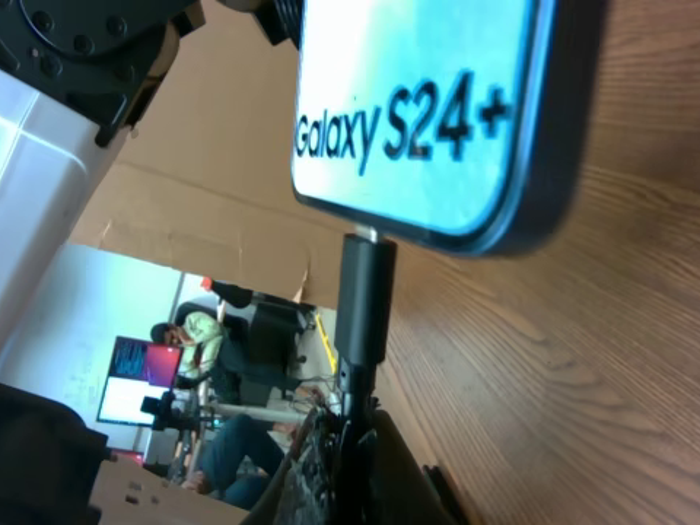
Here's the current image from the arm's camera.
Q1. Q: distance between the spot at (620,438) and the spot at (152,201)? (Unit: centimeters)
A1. ~69.8 centimeters.

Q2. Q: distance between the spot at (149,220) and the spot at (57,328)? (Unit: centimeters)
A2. ~338.0 centimeters.

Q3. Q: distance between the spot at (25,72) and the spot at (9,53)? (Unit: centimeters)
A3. ~1.2 centimeters.

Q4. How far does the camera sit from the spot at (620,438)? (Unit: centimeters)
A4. ~34.7 centimeters.

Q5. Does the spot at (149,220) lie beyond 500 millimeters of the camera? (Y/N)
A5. Y.

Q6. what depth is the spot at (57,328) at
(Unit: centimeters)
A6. ~354.1 centimeters.

